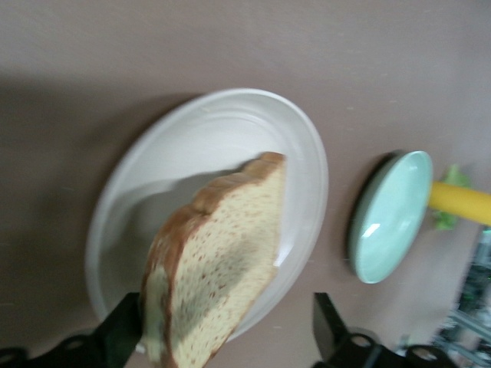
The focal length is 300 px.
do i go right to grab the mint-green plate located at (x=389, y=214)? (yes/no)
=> yes
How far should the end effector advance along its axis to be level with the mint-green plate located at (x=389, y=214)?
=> 29.3 cm
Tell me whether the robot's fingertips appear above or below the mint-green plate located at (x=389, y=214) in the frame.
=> below
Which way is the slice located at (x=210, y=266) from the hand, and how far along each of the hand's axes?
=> left 1.0 cm; up 2.0 cm; back 0.2 cm
